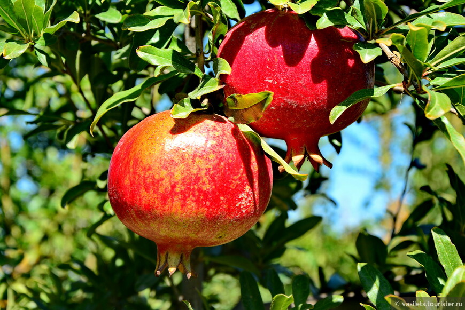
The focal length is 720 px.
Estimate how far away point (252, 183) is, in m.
0.396
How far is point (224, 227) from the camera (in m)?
0.397
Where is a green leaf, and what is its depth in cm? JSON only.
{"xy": [127, 96], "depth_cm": 43.4}
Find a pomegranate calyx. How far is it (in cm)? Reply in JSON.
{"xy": [174, 262], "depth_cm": 41.6}
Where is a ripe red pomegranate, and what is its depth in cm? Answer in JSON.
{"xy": [188, 184], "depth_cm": 38.0}
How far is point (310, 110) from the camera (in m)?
0.403
